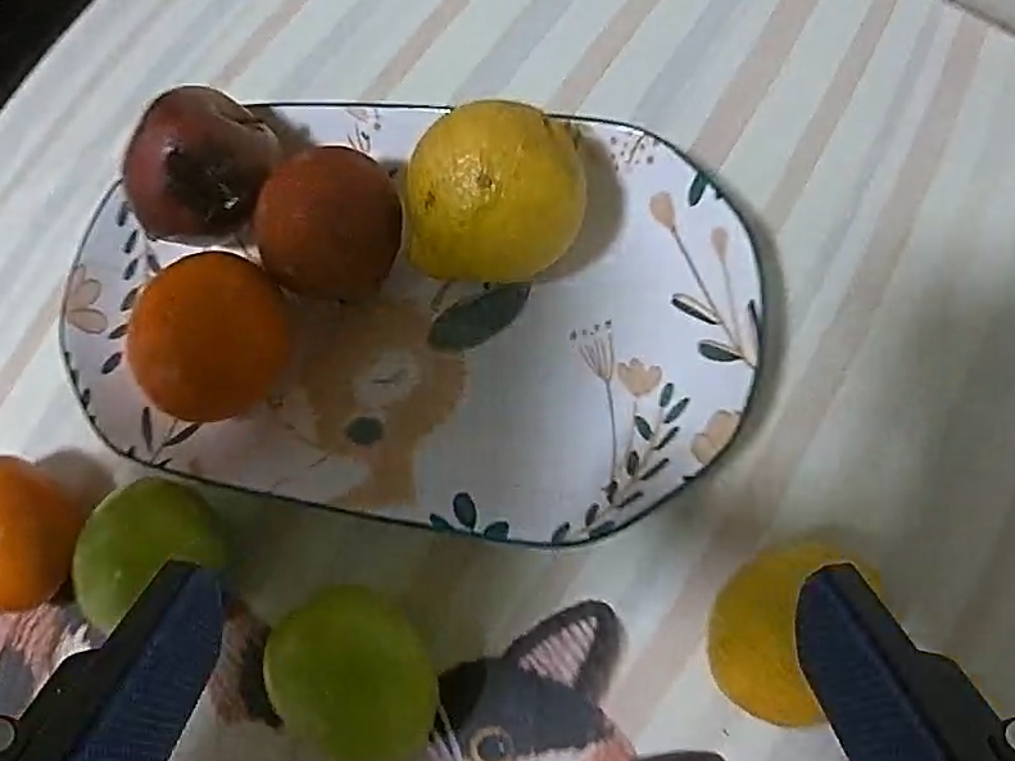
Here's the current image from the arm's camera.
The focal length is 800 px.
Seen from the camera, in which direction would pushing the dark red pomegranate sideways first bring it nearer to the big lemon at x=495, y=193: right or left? right
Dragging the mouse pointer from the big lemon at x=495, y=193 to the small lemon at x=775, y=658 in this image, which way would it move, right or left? right
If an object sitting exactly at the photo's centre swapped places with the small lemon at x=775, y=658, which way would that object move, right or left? right
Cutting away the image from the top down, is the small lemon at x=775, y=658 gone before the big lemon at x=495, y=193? no
